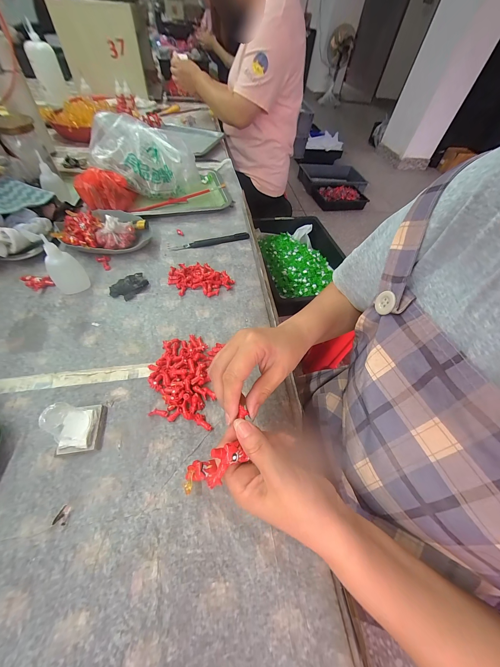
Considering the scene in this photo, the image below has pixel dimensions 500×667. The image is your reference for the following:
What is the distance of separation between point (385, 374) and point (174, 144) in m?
0.634

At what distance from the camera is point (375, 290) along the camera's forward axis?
0.956ft

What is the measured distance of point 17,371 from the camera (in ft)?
1.017

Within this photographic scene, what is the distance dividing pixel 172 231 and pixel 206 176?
23.4 cm

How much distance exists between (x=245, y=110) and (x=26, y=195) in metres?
0.703

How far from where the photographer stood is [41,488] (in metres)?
0.242

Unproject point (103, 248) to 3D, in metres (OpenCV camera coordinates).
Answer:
(-0.262, -0.152, 0.435)

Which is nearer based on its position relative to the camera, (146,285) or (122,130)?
(146,285)

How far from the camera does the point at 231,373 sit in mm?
206

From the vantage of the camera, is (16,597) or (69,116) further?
(69,116)

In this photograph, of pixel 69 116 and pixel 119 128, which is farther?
pixel 69 116

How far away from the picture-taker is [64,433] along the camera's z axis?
0.853 ft

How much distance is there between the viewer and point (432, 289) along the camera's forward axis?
21.7 cm

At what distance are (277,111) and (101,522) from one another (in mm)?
1146

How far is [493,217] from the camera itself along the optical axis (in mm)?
174

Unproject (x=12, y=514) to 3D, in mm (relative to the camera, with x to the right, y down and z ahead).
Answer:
(-224, 171, 229)

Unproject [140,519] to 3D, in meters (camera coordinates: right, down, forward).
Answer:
(-0.105, 0.180, 0.234)

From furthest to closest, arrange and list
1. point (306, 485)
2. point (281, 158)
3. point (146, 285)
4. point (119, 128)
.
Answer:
1. point (281, 158)
2. point (119, 128)
3. point (146, 285)
4. point (306, 485)

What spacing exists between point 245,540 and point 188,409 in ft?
0.463

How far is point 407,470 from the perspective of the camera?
0.204m

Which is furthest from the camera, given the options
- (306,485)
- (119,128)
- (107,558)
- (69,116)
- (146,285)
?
(69,116)

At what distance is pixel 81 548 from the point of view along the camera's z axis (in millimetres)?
219

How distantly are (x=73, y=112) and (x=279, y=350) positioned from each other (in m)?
0.991
